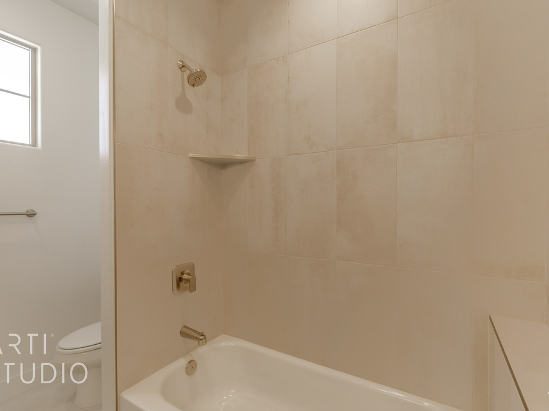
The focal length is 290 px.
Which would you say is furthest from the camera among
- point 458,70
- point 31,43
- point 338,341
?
point 31,43

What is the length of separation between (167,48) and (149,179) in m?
0.63

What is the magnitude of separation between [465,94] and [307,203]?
2.43 feet

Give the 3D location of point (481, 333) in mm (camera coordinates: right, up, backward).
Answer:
(746, -464, -1080)

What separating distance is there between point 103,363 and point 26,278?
1240 millimetres

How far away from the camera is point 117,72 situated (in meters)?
1.15

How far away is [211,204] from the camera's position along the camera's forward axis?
162 centimetres

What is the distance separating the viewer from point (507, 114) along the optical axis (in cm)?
103

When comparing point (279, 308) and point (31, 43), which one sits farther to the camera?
point (31, 43)

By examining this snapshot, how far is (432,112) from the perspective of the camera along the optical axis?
3.73 ft

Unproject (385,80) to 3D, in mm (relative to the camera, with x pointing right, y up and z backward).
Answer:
(459, 517, -1223)

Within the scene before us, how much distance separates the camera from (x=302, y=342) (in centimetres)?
144

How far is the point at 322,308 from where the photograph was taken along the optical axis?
139 centimetres

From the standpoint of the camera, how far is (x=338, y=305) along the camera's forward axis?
1.34 meters

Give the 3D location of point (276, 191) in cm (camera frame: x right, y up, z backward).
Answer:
(1, 7, -150)

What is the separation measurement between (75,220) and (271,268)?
167 centimetres

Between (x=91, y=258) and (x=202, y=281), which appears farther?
(x=91, y=258)

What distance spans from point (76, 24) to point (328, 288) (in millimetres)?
2630

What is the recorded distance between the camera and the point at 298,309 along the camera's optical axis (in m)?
1.45

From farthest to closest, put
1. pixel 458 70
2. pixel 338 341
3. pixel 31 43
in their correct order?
pixel 31 43 > pixel 338 341 > pixel 458 70

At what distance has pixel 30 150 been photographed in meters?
1.93

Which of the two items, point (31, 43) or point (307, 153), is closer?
point (307, 153)

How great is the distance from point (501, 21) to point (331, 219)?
3.06 feet
